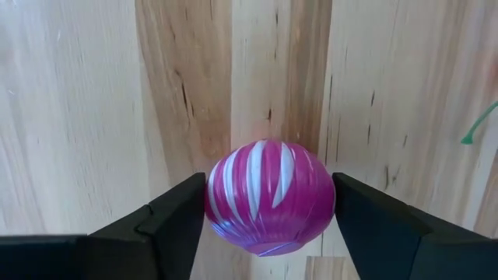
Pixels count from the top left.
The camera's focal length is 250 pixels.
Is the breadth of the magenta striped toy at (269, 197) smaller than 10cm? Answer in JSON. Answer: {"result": true}
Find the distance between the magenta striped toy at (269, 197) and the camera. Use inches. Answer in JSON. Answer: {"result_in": 3.4}
